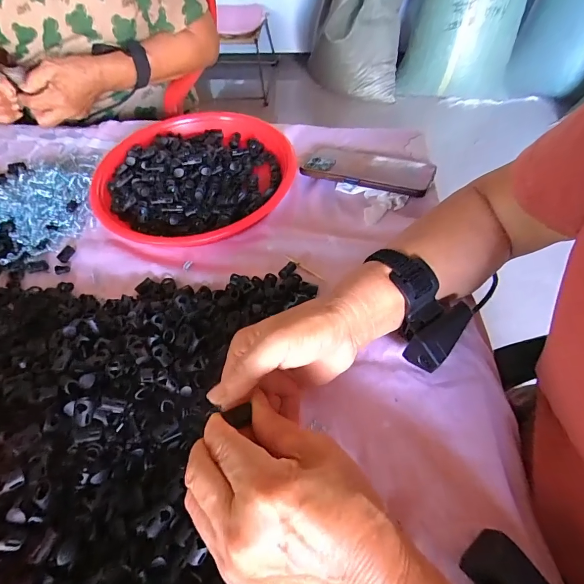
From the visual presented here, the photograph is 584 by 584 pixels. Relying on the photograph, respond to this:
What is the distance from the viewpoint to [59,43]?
1.916ft

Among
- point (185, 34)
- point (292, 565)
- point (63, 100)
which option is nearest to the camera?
point (292, 565)

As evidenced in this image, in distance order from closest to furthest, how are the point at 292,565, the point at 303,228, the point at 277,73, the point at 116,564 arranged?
1. the point at 292,565
2. the point at 116,564
3. the point at 303,228
4. the point at 277,73

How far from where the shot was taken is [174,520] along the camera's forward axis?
0.245 m

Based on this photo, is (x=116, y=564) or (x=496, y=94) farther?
(x=496, y=94)

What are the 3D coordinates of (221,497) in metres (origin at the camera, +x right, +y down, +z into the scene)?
(-0.036, 0.104, 0.181)

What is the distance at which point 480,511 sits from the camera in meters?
0.256

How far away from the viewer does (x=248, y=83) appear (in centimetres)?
182.3

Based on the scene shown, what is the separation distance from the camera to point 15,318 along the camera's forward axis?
34.2cm

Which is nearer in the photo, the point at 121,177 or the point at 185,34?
the point at 121,177

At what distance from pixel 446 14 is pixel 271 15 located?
775mm

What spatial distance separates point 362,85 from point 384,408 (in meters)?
1.522

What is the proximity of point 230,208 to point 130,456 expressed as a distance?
273 millimetres

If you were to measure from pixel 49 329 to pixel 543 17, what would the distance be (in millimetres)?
1766

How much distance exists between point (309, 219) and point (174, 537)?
329mm

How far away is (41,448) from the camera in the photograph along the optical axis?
24.6 centimetres

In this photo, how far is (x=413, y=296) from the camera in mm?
292

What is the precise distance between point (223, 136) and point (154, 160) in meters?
0.125

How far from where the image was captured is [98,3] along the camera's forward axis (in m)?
0.562

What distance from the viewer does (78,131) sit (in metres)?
0.563

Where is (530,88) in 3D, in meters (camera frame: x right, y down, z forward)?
(0.956, -0.814, 1.423)

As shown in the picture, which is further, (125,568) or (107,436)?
(107,436)

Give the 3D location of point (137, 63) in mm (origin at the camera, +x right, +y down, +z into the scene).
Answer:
(-254, -377, 584)
